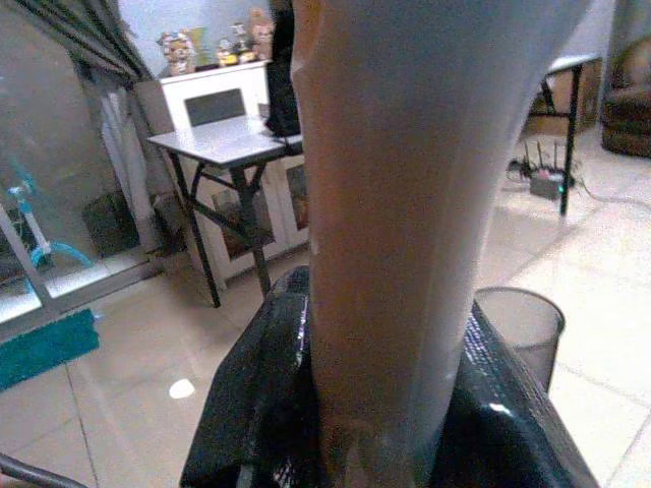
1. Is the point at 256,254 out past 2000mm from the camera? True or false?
False.
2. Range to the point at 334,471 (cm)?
6.1cm.
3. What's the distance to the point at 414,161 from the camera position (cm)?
5.8cm.
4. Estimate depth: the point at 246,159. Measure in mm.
866mm.
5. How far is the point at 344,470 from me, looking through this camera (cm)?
6.1cm.
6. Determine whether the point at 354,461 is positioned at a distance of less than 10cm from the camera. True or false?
True.
